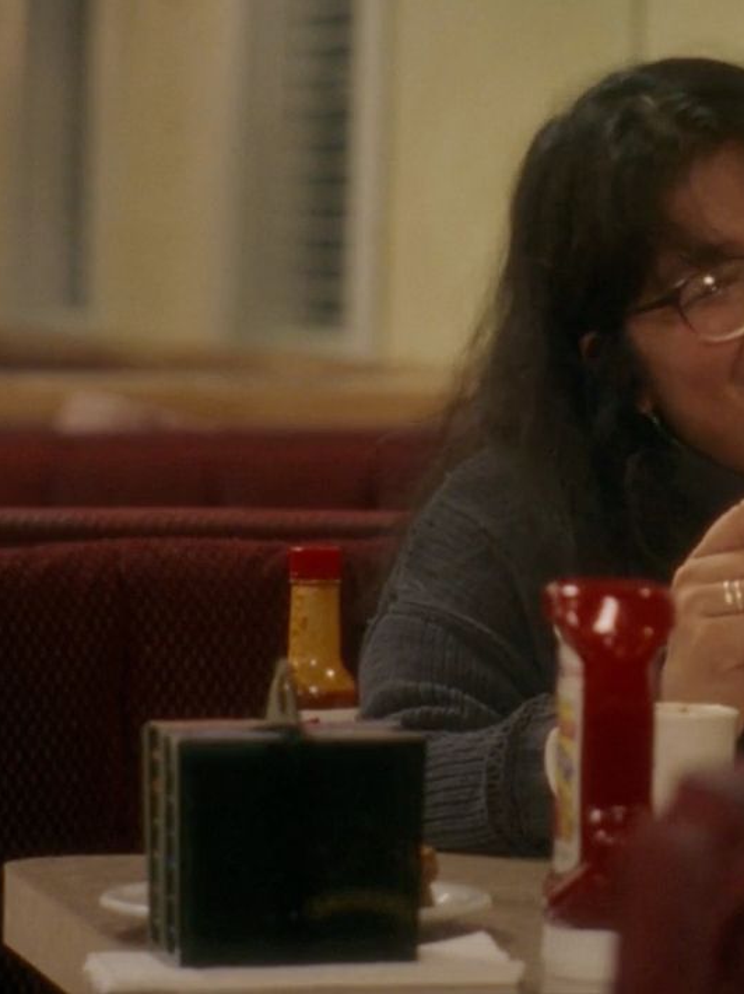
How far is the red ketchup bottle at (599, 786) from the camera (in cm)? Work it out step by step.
Edges: (609, 579), (604, 989)
Actual span: about 18.9 cm
Apparent span = sqrt((609 - 604)^2 + (989 - 579)^2) = 410 px
Focal length: about 3440 px
Distance = focal length * actual span / apparent span = 3440 * 18.9 / 410 = 158.6 cm
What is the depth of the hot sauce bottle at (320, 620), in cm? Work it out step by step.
Edges: (306, 545), (323, 714)
Actual span: about 9.9 cm
Apparent span = sqrt((323 - 306)^2 + (714 - 545)^2) = 170 px
Distance = focal length * actual span / apparent span = 3440 * 9.9 / 170 = 200.3 cm
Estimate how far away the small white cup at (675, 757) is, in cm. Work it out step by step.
Edges: (543, 757), (734, 756)
Actual span: about 8.8 cm
Apparent span = sqrt((734 - 543)^2 + (757 - 756)^2) = 191 px
Distance = focal length * actual span / apparent span = 3440 * 8.8 / 191 = 158.5 cm
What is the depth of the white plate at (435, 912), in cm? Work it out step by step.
Edges: (97, 902), (490, 902)
Actual span: about 20.0 cm
Apparent span = 490 - 97 = 393 px
Distance = focal length * actual span / apparent span = 3440 * 20.0 / 393 = 175.1 cm
